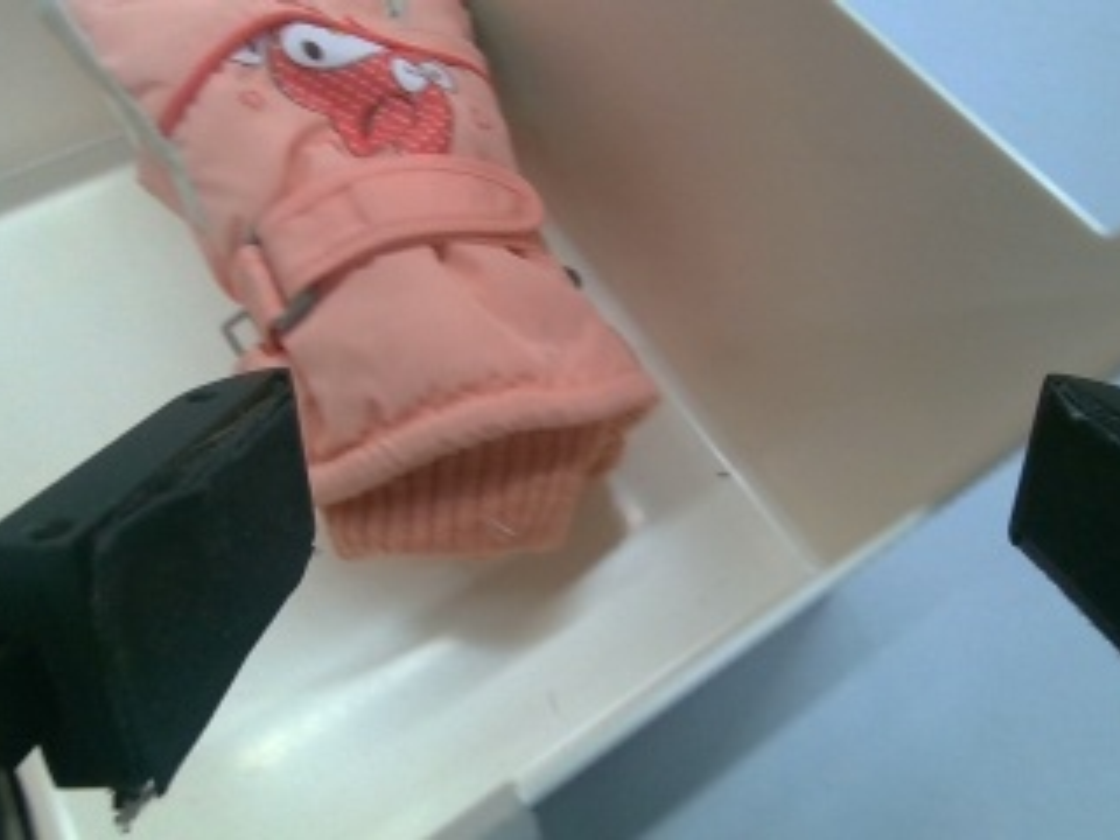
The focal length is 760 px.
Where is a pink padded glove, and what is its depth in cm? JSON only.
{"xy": [309, 113], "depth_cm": 17.3}
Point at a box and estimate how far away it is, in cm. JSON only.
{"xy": [852, 278], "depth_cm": 17.6}
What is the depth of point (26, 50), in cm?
24.8
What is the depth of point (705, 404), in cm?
24.3
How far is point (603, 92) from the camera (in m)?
0.213
